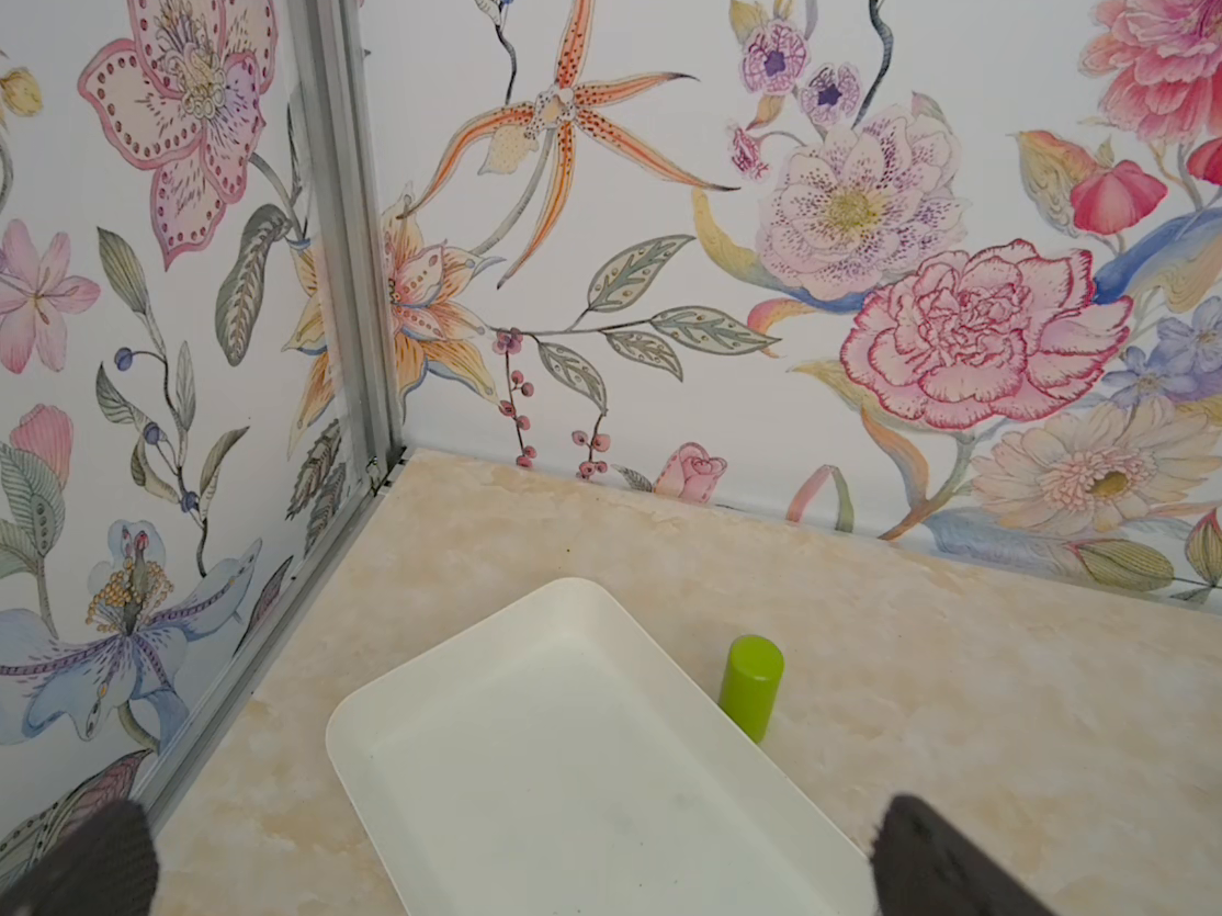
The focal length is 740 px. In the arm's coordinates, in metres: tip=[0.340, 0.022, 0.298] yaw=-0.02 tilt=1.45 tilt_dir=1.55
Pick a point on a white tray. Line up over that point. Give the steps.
White tray: at (632, 890)
Where the gripper would land: below the picture
Offset right in the picture ≈ 0.060 m
Offset up in the picture ≈ 0.133 m
Picture right, in the arm's axes = (cos(yaw), sin(yaw)) = (cos(-0.02), sin(-0.02)) = (1.000, -0.020)
Picture up, in the arm's axes = (-sin(yaw), cos(yaw)) = (0.020, 1.000)
Move = offset right × picture right + offset up × picture up = 0.060 × (1.000, -0.020) + 0.133 × (0.020, 1.000) = (0.063, 0.132) m
Goal = tip + move = (0.340, 0.022) + (0.063, 0.132) = (0.403, 0.154) m
Distance to move = √(0.063² + 0.132²) = 0.146 m
Lined up before the move (within 0.02 m)? 0.146 ≥ 0.02, so no
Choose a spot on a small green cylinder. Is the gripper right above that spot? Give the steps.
Small green cylinder: at (757, 656)
Where the gripper would land: below the picture
Offset right in the picture ≈ 0.136 m
Offset up in the picture ≈ 0.221 m
Picture right, in the arm's axes = (cos(yaw), sin(yaw)) = (cos(-0.02), sin(-0.02)) = (1.000, -0.020)
Picture up, in the arm's axes = (-sin(yaw), cos(yaw)) = (0.020, 1.000)
Move = offset right × picture right + offset up × picture up = 0.136 × (1.000, -0.020) + 0.221 × (0.020, 1.000) = (0.140, 0.218) m
Goal = tip + move = (0.340, 0.022) + (0.140, 0.218) = (0.480, 0.240) m
Distance to move = √(0.140² + 0.218²) = 0.259 m
Lined up (within 0.02 m)? 0.259 ≥ 0.02, so no
